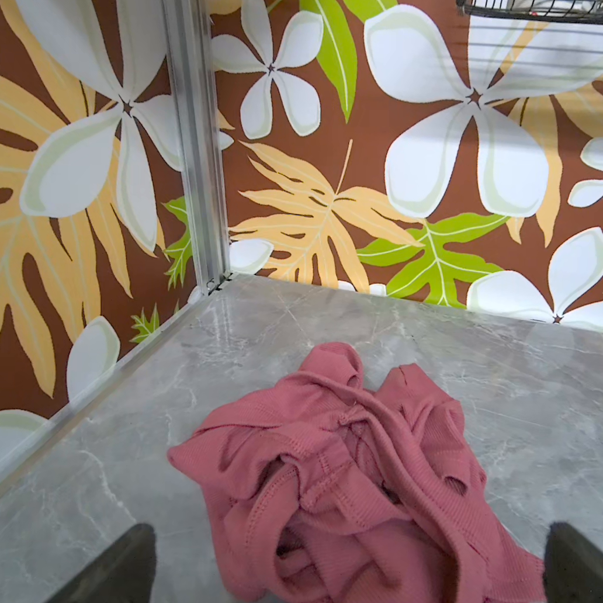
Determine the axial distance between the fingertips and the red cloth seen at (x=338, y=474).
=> 9.6 cm
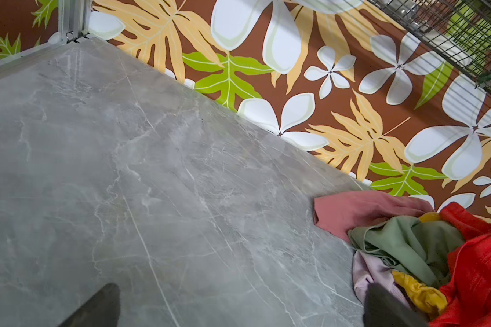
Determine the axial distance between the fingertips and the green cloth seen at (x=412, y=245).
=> 22.2 cm
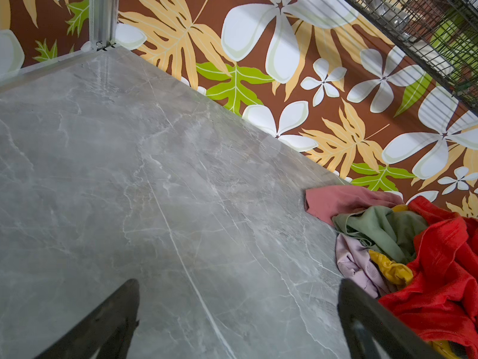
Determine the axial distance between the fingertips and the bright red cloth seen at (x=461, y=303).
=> 10.6 cm
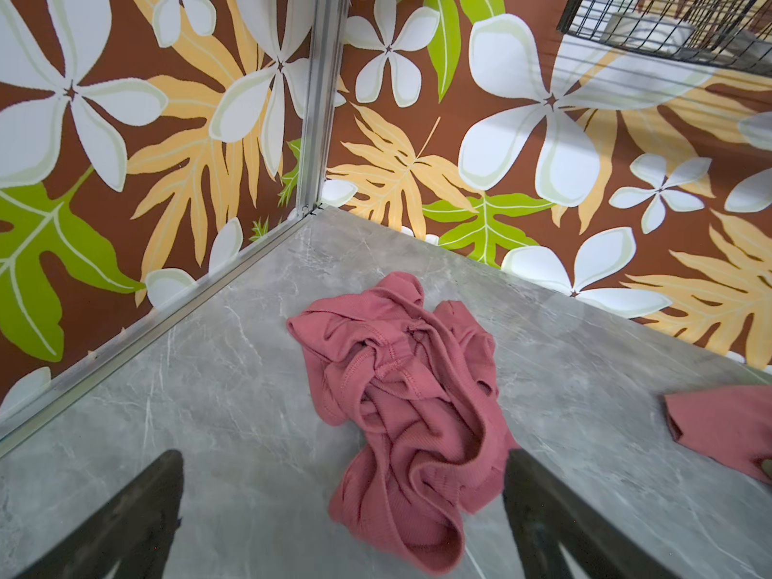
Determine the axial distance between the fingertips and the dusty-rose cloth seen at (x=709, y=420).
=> 16.6 cm
